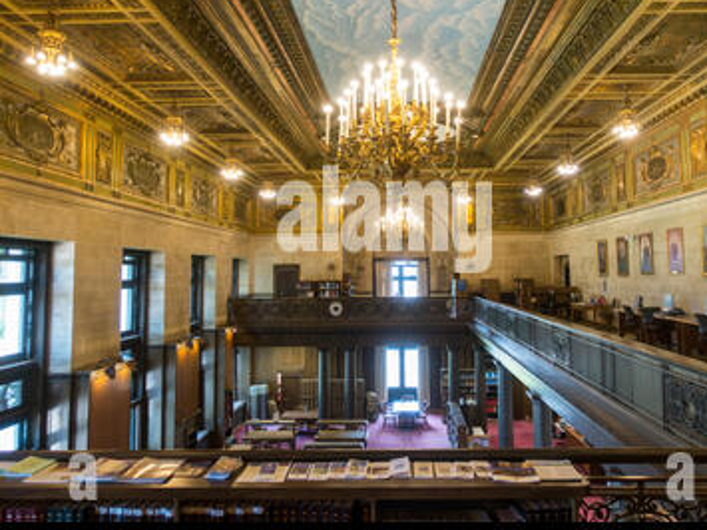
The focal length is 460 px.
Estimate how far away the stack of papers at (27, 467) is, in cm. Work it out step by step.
Endpoints: (6, 476), (48, 457)
Actual size ≈ 26.2 cm
Size in the image = √((48 - 6)² + (476 - 457)²) = 46 px
Depth = focal length · actual size / size in the image = 460 · 26.2 / 46 = 262.0 cm
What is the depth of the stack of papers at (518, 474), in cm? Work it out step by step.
Endpoints: (491, 475), (539, 475)
Actual size ≈ 25.6 cm
Size in the image = 539 - 491 = 48 px
Depth = focal length · actual size / size in the image = 460 · 25.6 / 48 = 245.3 cm
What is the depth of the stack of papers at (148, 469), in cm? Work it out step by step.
Endpoints: (120, 480), (184, 460)
Actual size ≈ 36.9 cm
Size in the image = √((184 - 120)² + (480 - 460)²) = 67 px
Depth = focal length · actual size / size in the image = 460 · 36.9 / 67 = 253.3 cm
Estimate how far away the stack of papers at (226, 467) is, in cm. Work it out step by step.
Endpoints: (235, 456), (213, 481)
Actual size ≈ 18.6 cm
Size in the image = √((235 - 213)² + (481 - 456)²) = 33 px
Depth = focal length · actual size / size in the image = 460 · 18.6 / 33 = 259.3 cm
